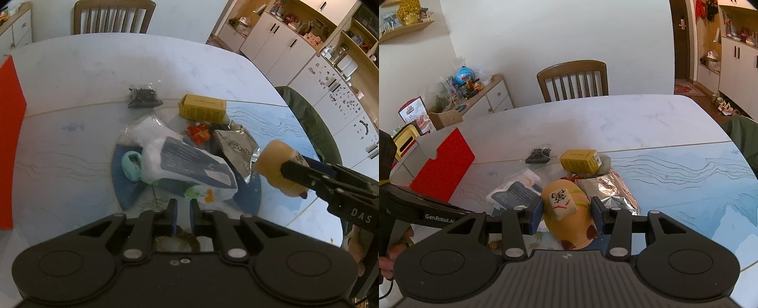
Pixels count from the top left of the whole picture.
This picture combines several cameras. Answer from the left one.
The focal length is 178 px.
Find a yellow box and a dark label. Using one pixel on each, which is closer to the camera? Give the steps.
Yellow box: pixel (203, 107), depth ≈ 27.7 cm
Dark label: pixel (189, 163), depth ≈ 19.7 cm
Compare the depths: 19.7 < 27.7
Answer: dark label
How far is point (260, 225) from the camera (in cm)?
8.2
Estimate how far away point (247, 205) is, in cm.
26.6
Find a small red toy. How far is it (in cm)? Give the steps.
Pixel: (199, 133)
Edges: (189, 136), (209, 132)
Span in pixels = √((209 - 189)² + (136 - 132)²) = 20 px
True span ≈ 3.4 cm
Distance = focal length × true span / span in pixels = 178 × 3.4 / 20 = 30.3 cm
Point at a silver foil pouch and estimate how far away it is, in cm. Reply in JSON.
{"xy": [236, 147], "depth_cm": 26.3}
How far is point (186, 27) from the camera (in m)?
1.004
